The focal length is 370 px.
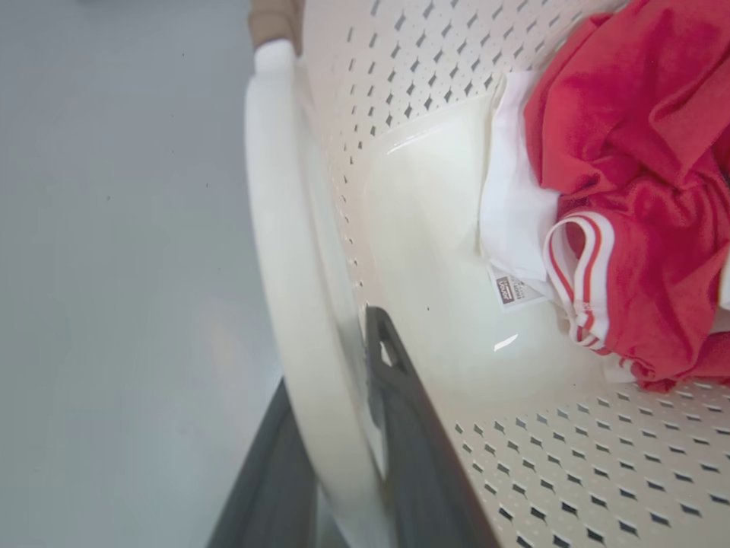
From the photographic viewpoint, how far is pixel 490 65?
18.8 cm

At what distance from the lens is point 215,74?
8.38 inches

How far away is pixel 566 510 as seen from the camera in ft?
0.48

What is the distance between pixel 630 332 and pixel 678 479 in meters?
0.06

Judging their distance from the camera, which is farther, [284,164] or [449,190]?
[449,190]

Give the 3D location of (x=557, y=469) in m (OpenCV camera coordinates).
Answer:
(0.085, 0.086, 0.165)

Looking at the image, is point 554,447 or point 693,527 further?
point 554,447

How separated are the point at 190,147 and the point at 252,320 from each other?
0.11 metres

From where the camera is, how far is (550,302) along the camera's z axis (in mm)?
217

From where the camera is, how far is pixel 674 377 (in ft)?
0.59

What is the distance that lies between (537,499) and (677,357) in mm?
96

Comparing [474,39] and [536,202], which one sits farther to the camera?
[536,202]

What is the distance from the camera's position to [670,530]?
13.0 cm

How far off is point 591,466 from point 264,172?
183 mm

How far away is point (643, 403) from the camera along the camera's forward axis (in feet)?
0.63

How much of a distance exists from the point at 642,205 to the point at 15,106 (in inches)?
13.89

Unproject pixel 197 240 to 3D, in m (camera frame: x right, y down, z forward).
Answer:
(-0.099, -0.020, 0.216)

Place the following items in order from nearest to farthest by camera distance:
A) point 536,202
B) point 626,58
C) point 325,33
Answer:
point 325,33 < point 626,58 < point 536,202

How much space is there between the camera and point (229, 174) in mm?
216

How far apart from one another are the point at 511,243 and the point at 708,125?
9.6 cm

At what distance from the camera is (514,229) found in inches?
8.23

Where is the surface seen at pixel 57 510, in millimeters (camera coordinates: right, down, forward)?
(-189, 145, 218)

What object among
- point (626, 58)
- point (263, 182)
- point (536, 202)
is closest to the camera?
point (263, 182)
